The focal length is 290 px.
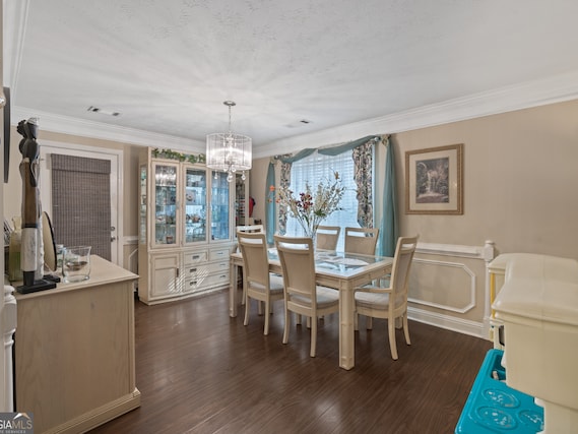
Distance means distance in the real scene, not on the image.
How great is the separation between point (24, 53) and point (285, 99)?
7.11 feet

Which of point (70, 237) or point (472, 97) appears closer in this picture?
point (472, 97)

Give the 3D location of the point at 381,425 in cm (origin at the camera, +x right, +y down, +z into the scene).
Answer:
(58, 131, 179)

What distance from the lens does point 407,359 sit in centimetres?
258

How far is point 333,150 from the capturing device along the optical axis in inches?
167

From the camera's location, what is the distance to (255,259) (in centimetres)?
316

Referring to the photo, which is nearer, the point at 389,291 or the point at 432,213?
the point at 389,291

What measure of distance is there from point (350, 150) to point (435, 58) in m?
1.94

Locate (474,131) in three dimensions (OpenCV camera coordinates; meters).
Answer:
(2.02, -0.93, 3.08)

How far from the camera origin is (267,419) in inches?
72.8

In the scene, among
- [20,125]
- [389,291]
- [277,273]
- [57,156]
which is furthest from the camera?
[57,156]

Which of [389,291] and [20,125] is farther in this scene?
[389,291]

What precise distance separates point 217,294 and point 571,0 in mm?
4845

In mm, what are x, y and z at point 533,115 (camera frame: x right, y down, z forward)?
(2372, -983, 2739)

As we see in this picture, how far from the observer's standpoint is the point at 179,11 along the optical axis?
1744 mm

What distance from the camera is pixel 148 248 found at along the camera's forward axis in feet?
13.7

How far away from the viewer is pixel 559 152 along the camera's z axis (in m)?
2.61

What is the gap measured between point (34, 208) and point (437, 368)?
3079mm

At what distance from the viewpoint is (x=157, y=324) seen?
338cm

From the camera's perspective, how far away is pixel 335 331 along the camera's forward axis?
3199mm

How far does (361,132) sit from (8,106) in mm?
3564

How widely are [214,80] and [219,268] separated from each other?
3207mm

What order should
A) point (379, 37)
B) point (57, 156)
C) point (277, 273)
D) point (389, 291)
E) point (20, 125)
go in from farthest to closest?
point (57, 156)
point (277, 273)
point (389, 291)
point (379, 37)
point (20, 125)
